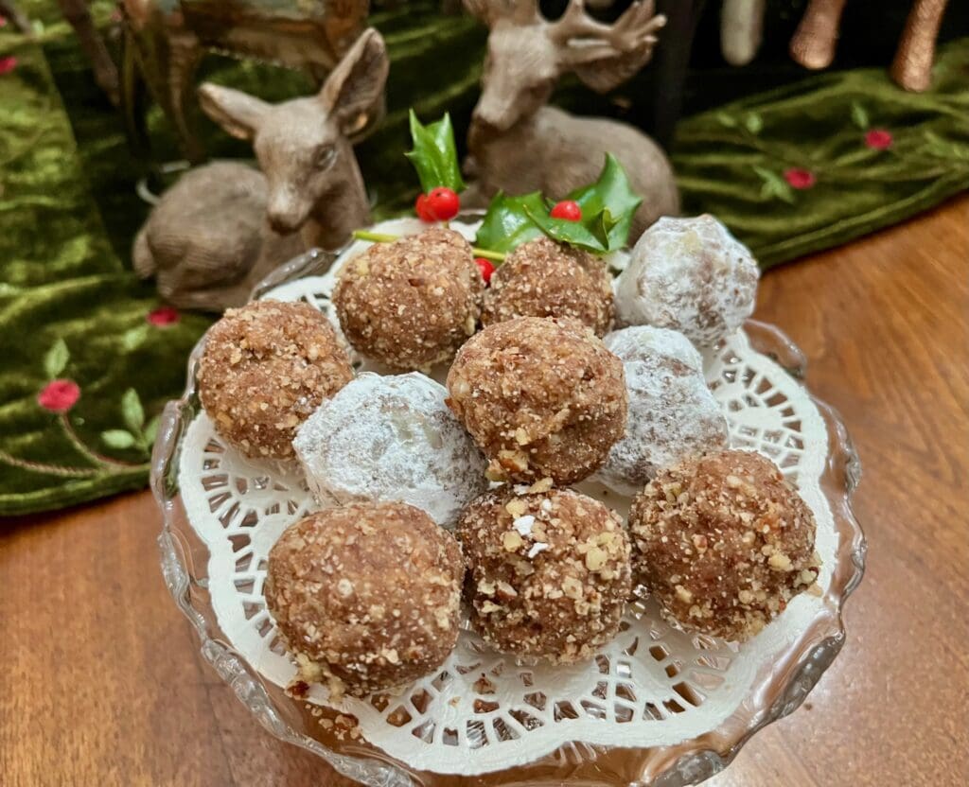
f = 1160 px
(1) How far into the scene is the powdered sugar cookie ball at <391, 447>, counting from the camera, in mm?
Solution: 251mm.
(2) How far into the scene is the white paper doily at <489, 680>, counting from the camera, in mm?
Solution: 251mm.
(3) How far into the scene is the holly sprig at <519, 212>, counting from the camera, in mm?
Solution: 321mm.
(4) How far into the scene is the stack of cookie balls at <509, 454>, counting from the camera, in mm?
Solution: 243mm.
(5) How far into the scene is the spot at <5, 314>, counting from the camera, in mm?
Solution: 382mm.
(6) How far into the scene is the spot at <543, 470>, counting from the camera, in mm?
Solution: 247mm.
